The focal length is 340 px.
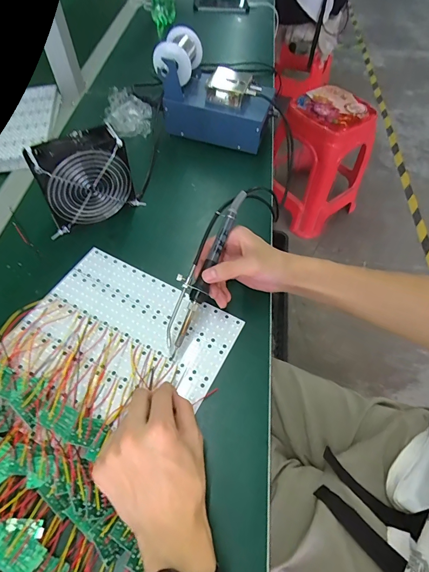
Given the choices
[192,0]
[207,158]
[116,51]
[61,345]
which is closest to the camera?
[61,345]

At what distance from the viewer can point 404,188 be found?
1.794 metres

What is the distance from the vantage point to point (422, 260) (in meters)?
1.484

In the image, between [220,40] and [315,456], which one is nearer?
[315,456]

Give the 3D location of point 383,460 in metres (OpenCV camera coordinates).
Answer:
(0.227, 0.235, 0.453)

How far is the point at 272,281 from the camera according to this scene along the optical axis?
1.346 feet

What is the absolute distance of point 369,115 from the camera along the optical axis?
4.073 ft

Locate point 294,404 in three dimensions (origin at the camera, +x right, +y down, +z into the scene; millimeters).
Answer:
(131, 193, 549)

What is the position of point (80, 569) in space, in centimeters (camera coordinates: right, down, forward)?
(-11.3, 23.8, 28.3)

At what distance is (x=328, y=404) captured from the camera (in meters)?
0.536

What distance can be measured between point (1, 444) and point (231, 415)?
0.231 metres

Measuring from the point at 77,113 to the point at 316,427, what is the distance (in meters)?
0.729

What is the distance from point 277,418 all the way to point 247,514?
23.2 centimetres

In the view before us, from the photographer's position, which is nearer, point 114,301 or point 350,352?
point 114,301

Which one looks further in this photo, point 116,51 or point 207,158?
point 116,51

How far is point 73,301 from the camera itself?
433 mm

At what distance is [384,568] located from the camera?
36.1cm

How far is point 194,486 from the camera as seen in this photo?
0.911 ft

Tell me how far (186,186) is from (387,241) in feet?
4.082

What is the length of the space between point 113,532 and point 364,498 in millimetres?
309

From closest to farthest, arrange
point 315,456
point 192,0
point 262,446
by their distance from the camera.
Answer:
point 262,446 < point 315,456 < point 192,0

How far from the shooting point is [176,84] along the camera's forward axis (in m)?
0.560

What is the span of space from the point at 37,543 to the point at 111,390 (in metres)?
0.141
